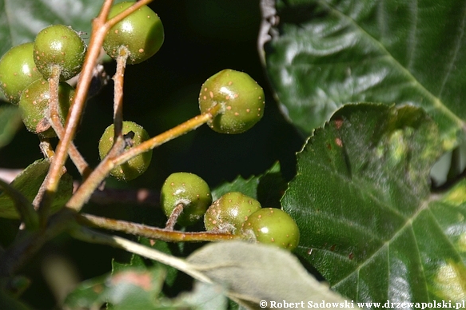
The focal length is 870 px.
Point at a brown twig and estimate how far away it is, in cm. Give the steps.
Position in the image: (150, 229)
Endpoints: (77, 220), (236, 237)
Size in pixels = sqrt((236 - 77)^2 + (237 - 220)^2) = 160 px
True size ≈ 2.2 cm
Distance from the camera = focal length * true size / size in pixels = 870 * 2.2 / 160 = 12.0 cm
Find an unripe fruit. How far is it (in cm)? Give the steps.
Position in the image: (233, 101)
Endpoints: (209, 78), (255, 123)
Size in pixels = sqrt((255 - 209)^2 + (123 - 78)^2) = 64 px
True size ≈ 1.0 cm
Distance from the camera = focal length * true size / size in pixels = 870 * 1.0 / 64 = 13.6 cm
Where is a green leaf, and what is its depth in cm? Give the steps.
Position in the image: (260, 273)
Endpoints: (189, 256), (351, 304)
Size in pixels = sqrt((351 - 189)^2 + (304 - 256)^2) = 169 px
True size ≈ 2.3 cm
Distance from the camera = focal length * true size / size in pixels = 870 * 2.3 / 169 = 11.8 cm
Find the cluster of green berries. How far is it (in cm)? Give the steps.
Position in the image: (228, 212)
Endpoints: (162, 188), (298, 238)
Size in pixels = sqrt((298 - 162)^2 + (238 - 188)^2) = 145 px
True size ≈ 2.3 cm
Distance from the camera = focal length * true size / size in pixels = 870 * 2.3 / 145 = 13.8 cm
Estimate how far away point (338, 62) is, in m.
0.18
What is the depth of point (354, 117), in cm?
15.5
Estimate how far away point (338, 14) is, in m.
0.17
